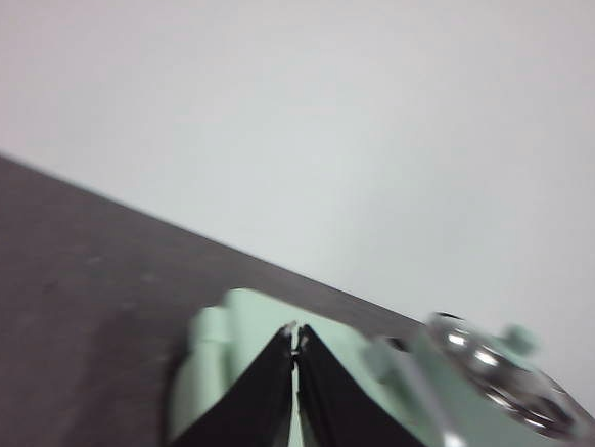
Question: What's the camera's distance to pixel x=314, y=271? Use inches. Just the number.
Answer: 33.3

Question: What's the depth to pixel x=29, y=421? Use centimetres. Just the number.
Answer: 31.1

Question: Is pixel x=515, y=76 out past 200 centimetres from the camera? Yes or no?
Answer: No.

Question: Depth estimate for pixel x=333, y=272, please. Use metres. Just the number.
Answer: 0.856

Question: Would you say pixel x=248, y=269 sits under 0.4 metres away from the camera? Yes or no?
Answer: No.

